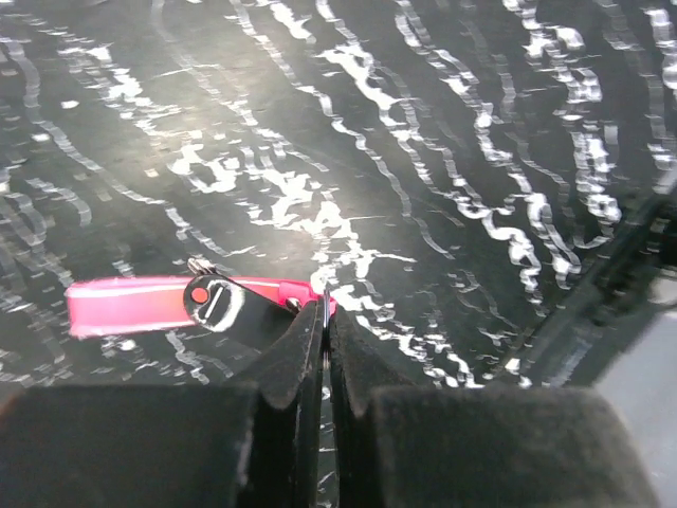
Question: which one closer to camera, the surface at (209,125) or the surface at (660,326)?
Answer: surface at (209,125)

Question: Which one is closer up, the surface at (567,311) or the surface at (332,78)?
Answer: surface at (332,78)

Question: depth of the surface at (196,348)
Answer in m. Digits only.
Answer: 0.308

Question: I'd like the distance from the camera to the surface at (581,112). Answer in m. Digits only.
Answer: 0.391

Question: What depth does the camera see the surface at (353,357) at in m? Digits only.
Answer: 0.092

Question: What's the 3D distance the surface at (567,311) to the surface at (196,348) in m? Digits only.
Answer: 0.372

